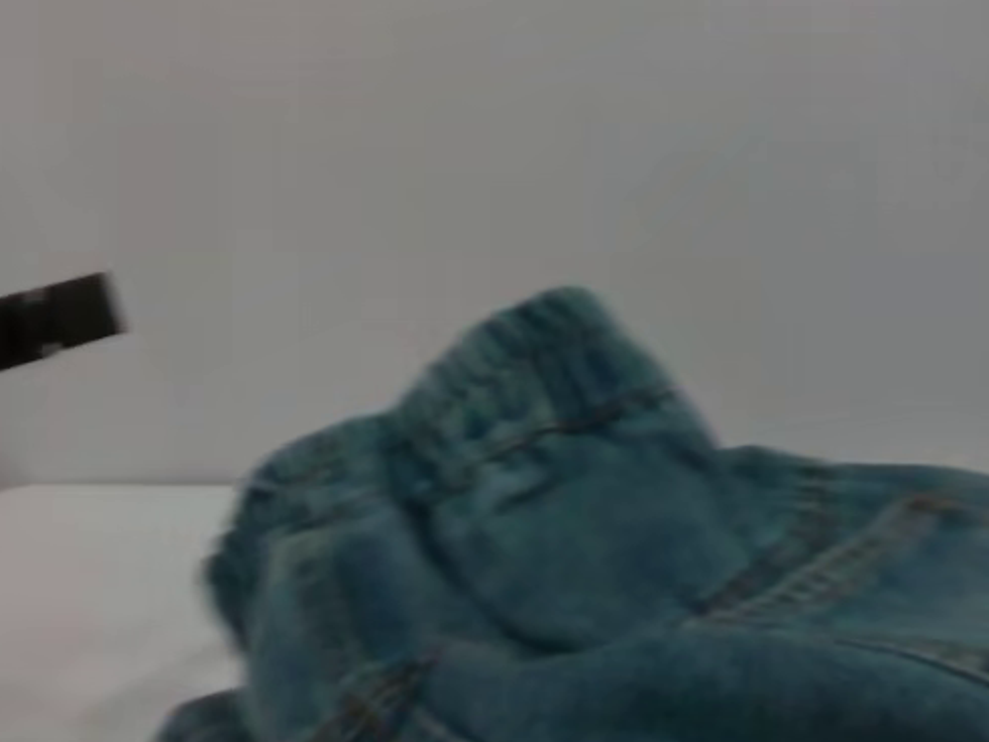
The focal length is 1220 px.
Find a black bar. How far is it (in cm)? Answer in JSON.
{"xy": [45, 325], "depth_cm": 31.8}
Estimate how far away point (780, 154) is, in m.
0.430
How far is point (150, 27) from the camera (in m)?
0.557
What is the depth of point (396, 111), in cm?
50.8
